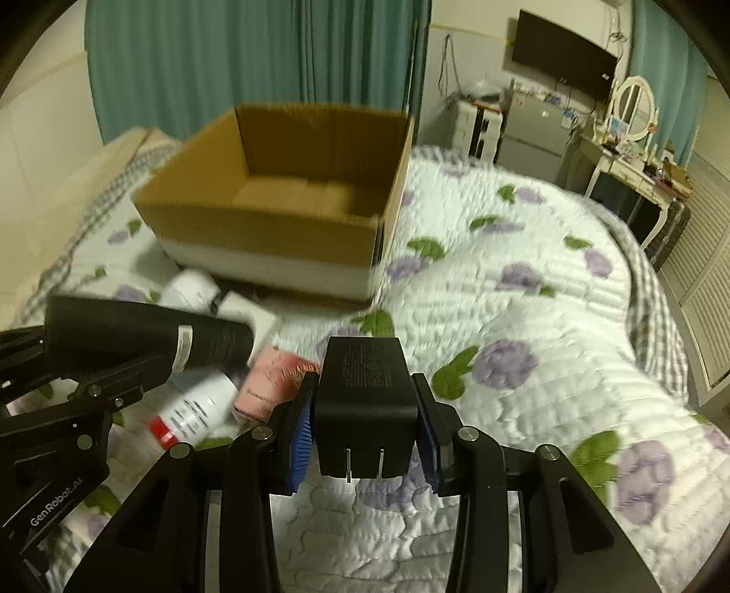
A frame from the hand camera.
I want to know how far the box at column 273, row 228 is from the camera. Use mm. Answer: 165
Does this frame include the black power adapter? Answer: Yes
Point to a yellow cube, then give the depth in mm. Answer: Yellow cube not visible
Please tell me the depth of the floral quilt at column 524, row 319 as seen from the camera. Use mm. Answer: 190
